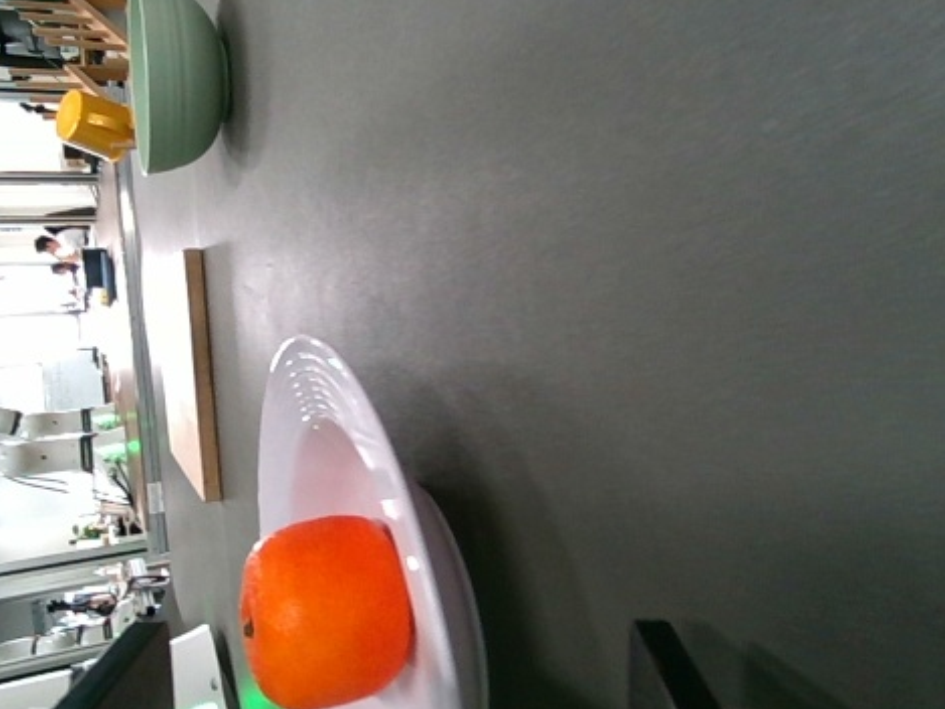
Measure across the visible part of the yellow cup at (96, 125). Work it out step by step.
Real span ~ 6.6 cm
Opposite edges: (88, 150), (106, 99)
Span in pixels = sqrt((106 - 88)**2 + (150 - 99)**2) = 54 px
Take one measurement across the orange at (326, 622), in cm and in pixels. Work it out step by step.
Real span ~ 6.1 cm
Opposite edges: (305, 523), (344, 702)
Span in pixels = sqrt((344 - 305)**2 + (702 - 523)**2) = 183 px
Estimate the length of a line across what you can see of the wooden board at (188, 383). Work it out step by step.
Real span ~ 20.6 cm
Opposite edges: (179, 283), (198, 494)
Span in pixels = sqrt((198 - 179)**2 + (494 - 283)**2) = 212 px
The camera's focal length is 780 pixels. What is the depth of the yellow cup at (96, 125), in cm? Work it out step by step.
Depth = focal length * real span / span in pixels = 780 * 6.6 / 54 = 95.3 cm
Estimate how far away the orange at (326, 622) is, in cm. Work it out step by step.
Depth = focal length * real span / span in pixels = 780 * 6.1 / 183 = 26.0 cm
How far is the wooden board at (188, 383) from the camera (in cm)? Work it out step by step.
Depth = focal length * real span / span in pixels = 780 * 20.6 / 212 = 75.8 cm
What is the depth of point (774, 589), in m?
0.138
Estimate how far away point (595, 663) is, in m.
0.191
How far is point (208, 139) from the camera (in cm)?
54.5
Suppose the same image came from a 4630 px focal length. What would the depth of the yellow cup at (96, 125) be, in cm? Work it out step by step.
Depth = focal length * real span / span in pixels = 4630 * 6.6 / 54 = 565.9 cm
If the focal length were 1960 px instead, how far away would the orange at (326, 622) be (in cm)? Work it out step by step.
Depth = focal length * real span / span in pixels = 1960 * 6.1 / 183 = 65.3 cm
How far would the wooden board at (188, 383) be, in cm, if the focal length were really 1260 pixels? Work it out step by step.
Depth = focal length * real span / span in pixels = 1260 * 20.6 / 212 = 122.4 cm
